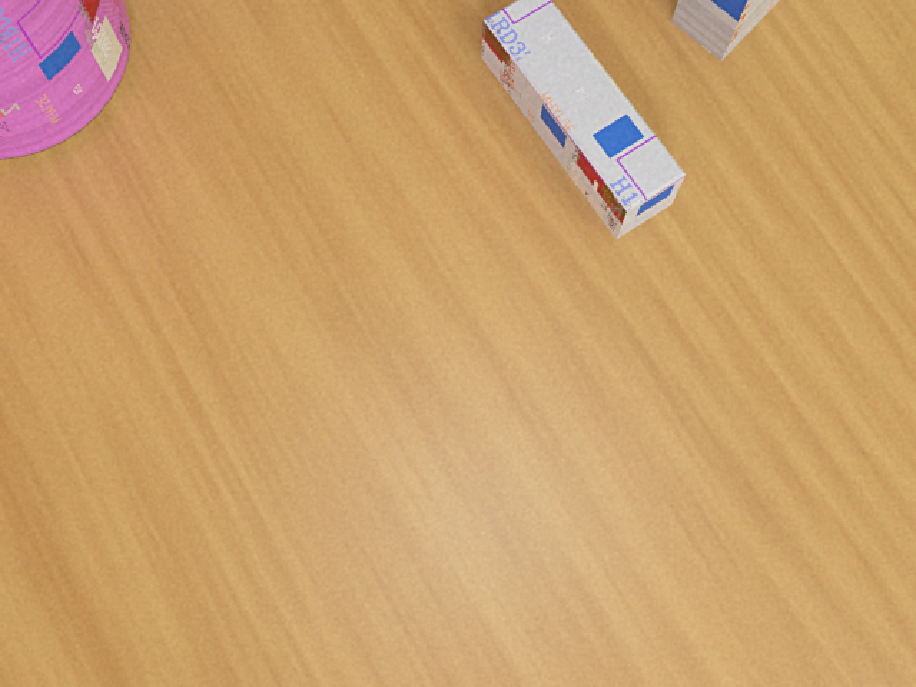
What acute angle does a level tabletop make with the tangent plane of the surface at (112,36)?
roughly 90°

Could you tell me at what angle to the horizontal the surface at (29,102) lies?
roughly 90°

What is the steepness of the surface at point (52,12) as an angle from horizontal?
roughly 90°

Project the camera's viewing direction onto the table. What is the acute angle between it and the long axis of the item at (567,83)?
roughly 35°

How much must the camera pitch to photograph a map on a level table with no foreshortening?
roughly 16°

